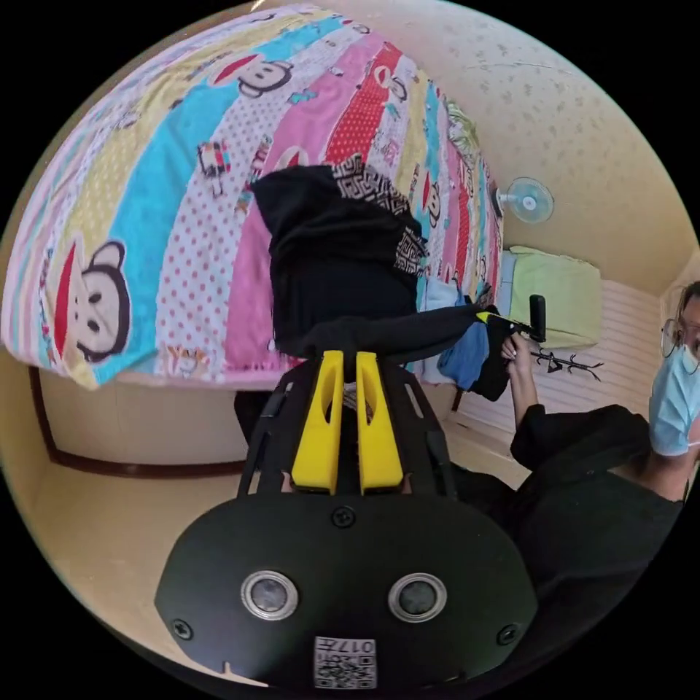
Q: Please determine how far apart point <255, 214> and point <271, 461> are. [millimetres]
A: 307
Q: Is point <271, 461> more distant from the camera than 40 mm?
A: Yes
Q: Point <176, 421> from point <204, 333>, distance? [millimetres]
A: 736
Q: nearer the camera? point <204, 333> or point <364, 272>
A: point <204, 333>
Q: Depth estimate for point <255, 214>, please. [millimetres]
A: 227
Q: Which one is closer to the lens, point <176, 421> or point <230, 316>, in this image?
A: point <230, 316>
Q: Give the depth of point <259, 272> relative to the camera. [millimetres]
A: 253
